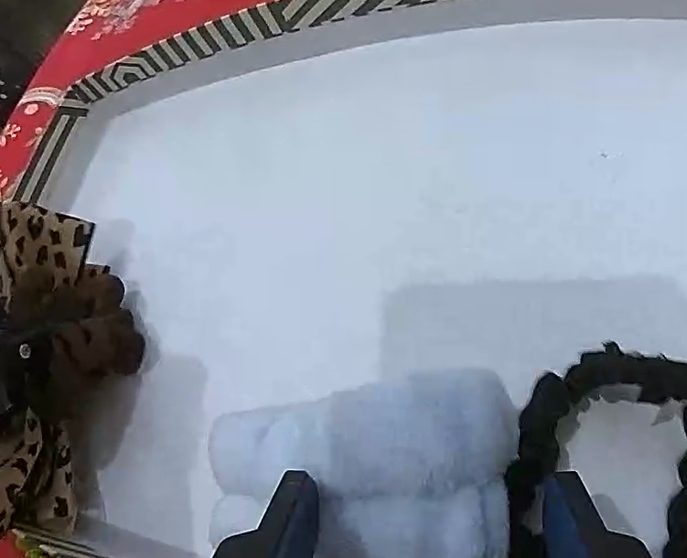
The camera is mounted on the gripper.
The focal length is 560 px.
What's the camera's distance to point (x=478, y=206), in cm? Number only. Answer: 17.7
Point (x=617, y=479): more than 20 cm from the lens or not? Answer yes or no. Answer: no
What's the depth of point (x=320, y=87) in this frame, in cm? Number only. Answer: 23.9
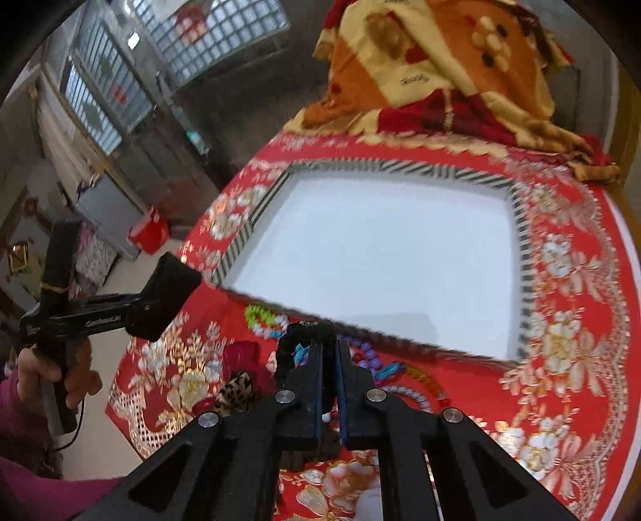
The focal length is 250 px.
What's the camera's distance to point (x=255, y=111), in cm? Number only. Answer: 77.9
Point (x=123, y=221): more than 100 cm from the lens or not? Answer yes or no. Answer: yes
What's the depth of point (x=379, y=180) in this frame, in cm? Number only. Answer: 32.4
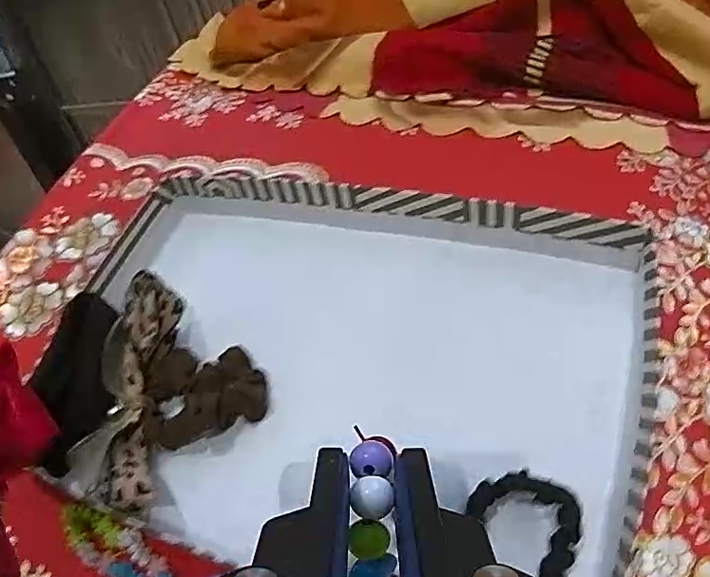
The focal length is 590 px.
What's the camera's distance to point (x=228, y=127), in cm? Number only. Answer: 50.8
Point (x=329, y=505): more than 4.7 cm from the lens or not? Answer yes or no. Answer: yes
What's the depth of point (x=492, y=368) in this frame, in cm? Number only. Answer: 30.1
